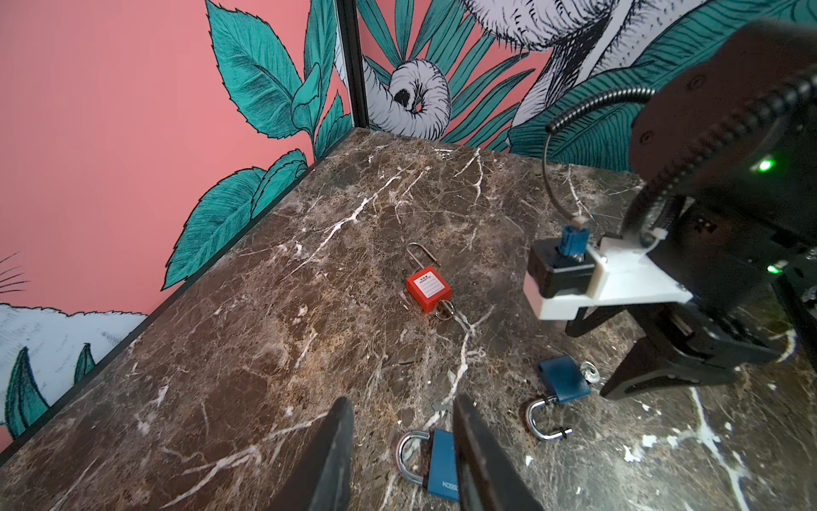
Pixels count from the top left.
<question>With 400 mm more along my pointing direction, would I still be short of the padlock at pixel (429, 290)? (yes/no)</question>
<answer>no</answer>
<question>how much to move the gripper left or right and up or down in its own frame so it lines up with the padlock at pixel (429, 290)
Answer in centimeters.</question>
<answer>4.0 cm to the right and 11.4 cm down</answer>
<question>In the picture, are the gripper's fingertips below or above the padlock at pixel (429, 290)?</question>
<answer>below</answer>
